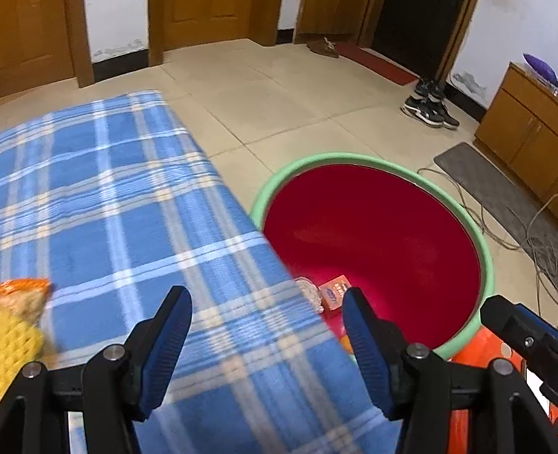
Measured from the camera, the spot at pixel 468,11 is 146.8 centimeters away.
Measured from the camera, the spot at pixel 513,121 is 123.3 centimeters away.
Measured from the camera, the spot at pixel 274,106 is 140.5 centimeters away.
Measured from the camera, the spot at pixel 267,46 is 197.5 centimeters away.
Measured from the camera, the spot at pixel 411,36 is 205.0 centimeters away.
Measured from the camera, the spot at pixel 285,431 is 14.7 centimeters away.
